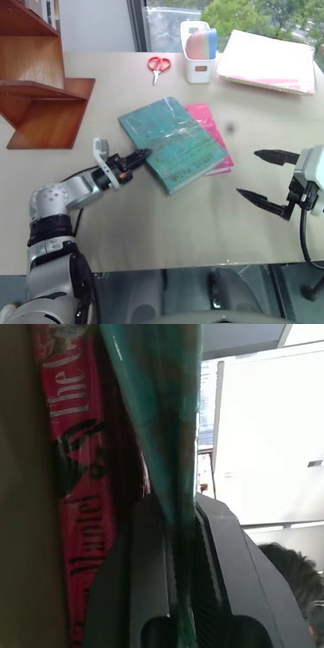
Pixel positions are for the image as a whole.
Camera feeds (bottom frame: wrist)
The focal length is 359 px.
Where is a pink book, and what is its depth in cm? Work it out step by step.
Pixel: (76, 439)
Opposite edges: (55, 454), (106, 447)
Size in pixels = sqrt((106 - 55)**2 + (454 - 447)**2) = 51 px
Physical size ~ 1.5 cm
Depth = focal length * physical size / size in pixels = 359 * 1.5 / 51 = 10.6 cm
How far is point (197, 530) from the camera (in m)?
0.08
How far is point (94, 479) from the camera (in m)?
0.10
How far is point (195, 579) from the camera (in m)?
0.07
